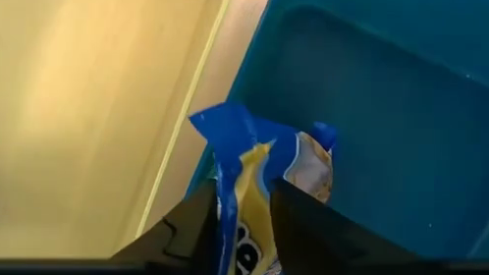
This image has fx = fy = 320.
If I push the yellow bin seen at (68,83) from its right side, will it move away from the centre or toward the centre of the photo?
away from the centre
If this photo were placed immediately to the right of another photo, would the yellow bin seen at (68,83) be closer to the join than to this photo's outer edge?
yes
